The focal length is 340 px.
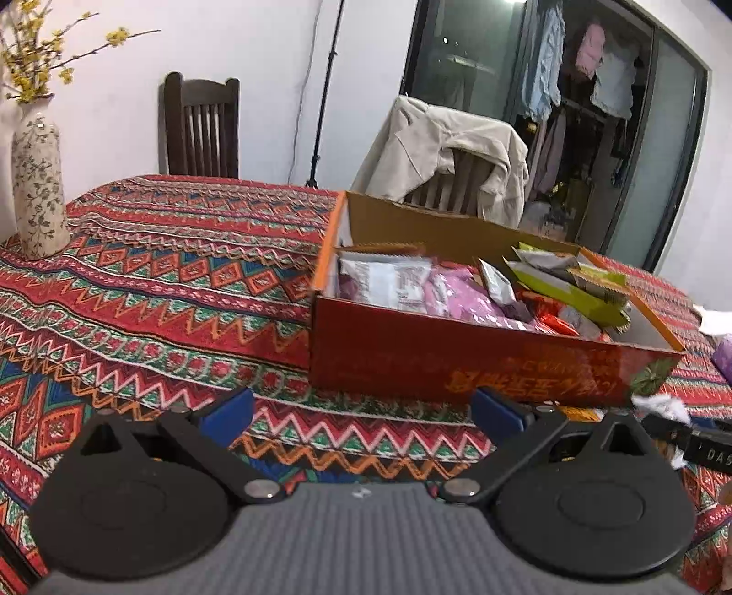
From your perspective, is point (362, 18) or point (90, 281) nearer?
point (90, 281)

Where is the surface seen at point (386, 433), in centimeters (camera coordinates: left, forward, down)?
(-1.4, 19.5, 7.7)

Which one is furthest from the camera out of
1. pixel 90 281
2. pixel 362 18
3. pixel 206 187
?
pixel 362 18

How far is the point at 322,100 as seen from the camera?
149.1 cm

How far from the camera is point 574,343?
7.43 inches

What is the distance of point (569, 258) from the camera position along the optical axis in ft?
0.911

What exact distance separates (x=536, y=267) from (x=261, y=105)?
1263 millimetres

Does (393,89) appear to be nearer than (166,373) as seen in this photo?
No

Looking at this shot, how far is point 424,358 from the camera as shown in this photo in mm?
197

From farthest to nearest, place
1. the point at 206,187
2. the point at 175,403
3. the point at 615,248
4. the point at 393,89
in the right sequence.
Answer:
the point at 615,248 > the point at 393,89 > the point at 206,187 > the point at 175,403

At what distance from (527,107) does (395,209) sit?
95.75 inches

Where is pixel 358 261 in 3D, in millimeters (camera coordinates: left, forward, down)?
(3, 234, -30)

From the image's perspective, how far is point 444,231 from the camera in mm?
388

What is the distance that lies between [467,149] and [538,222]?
2.913m

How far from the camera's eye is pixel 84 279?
9.95 inches

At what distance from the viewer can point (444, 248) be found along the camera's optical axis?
1.314ft

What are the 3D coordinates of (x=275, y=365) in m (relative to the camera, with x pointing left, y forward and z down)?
(0.060, 0.226, 0.041)

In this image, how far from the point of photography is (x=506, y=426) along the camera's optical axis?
101 millimetres

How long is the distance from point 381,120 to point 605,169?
115.51 inches

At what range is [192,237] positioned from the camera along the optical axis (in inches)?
14.46

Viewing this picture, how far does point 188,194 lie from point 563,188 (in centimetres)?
398.2

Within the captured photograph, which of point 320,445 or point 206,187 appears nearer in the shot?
point 320,445

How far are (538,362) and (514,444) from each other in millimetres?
147
